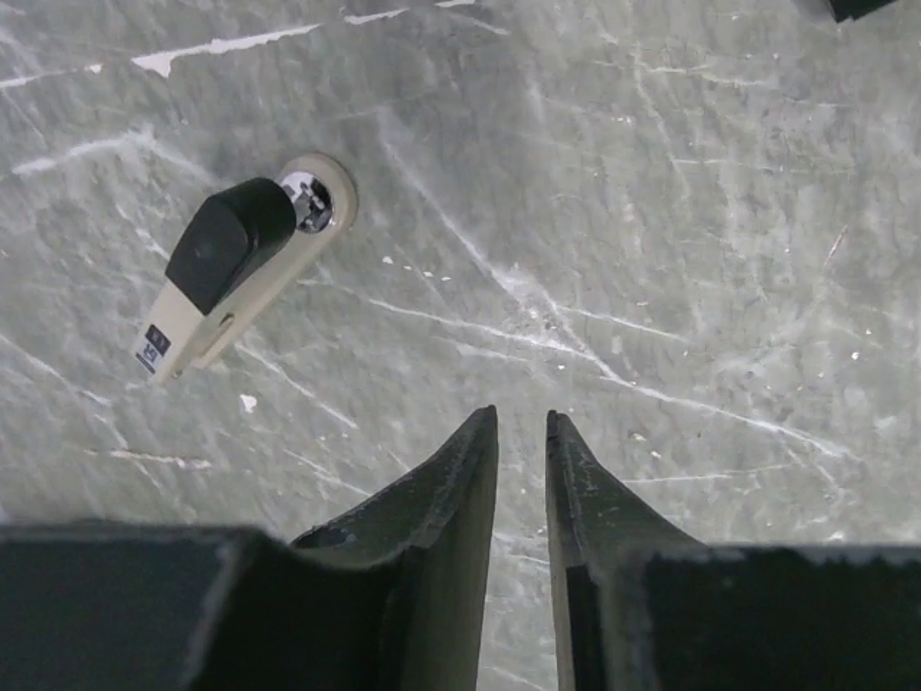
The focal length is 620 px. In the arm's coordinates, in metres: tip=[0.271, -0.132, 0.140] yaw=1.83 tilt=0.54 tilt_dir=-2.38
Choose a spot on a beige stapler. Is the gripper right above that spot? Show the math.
Beige stapler: pixel (266, 223)
Spot straight below the gripper: (619, 269)
Error right in the image ≈ -0.130 m
Error up in the image ≈ 0.022 m
Image right, in the arm's axes = (cos(yaw), sin(yaw)) = (cos(1.83), sin(1.83)) = (-0.256, 0.967)
Image up, in the arm's axes = (-sin(yaw), cos(yaw)) = (-0.967, -0.256)
Move = error right · image right + error up · image up = -0.130 · (-0.256, 0.967) + 0.022 · (-0.967, -0.256) = (0.012, -0.131) m
Target = tip + move = (0.271, -0.132) + (0.012, -0.131) = (0.283, -0.263) m
Distance to move = √(0.012² + (-0.131)²) = 0.132 m
Lined up (within 0.02 m)? 0.132 ≥ 0.02, so no
